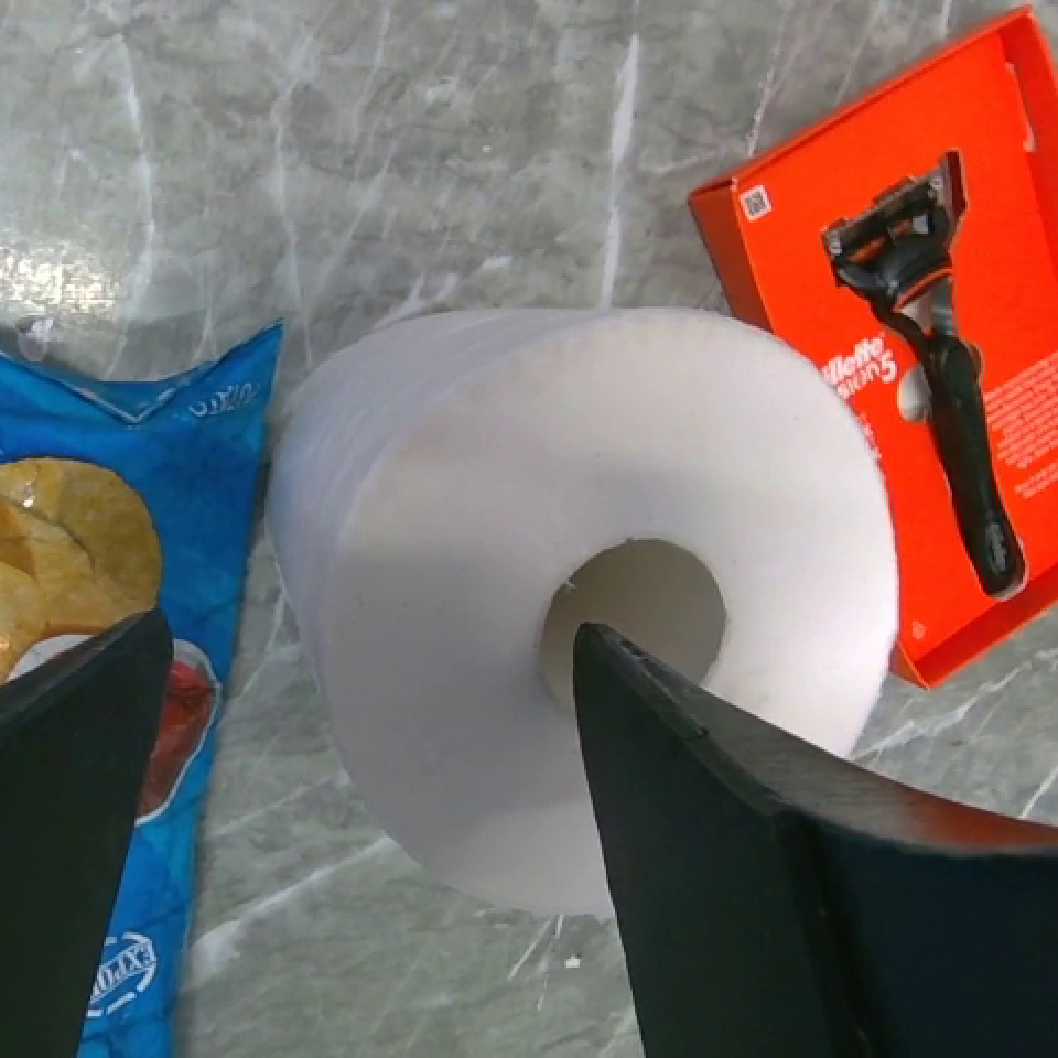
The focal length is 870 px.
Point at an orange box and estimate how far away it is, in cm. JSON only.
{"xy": [981, 100], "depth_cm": 23.5}
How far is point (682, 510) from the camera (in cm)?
14.4
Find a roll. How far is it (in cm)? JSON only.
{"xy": [497, 479], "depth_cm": 13.5}
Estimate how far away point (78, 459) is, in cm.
17.0
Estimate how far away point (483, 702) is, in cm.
14.4
